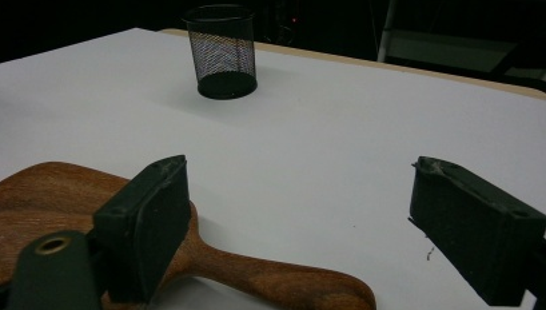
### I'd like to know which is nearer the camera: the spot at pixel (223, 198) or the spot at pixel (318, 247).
The spot at pixel (318, 247).

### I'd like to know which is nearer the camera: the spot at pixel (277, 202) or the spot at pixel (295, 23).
The spot at pixel (277, 202).

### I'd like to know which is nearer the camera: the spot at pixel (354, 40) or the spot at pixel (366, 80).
The spot at pixel (366, 80).

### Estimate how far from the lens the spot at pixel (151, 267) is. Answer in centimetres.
About 7.1 cm.

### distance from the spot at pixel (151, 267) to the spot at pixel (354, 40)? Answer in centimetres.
About 208.0 cm.

